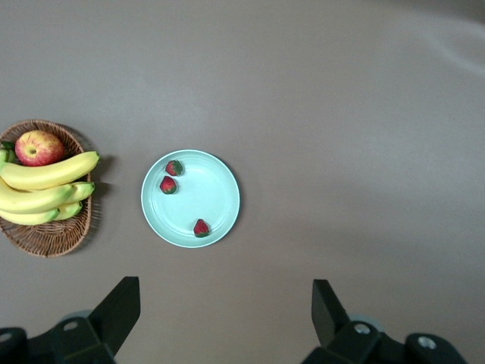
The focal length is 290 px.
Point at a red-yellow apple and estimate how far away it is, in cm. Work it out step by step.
Position in the image: (39, 147)
Opposite edges: (39, 130), (39, 165)
Span in pixels = 165 - 130 = 35 px
True span: about 6.4 cm
Depth = focal length * true span / span in pixels = 290 * 6.4 / 35 = 53.0 cm
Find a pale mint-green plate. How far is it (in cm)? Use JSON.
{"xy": [201, 199], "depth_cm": 60.7}
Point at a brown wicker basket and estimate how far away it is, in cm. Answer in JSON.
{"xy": [53, 236], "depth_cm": 61.9}
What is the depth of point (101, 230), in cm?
62.6
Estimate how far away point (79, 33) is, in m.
0.573
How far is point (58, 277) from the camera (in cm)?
64.2
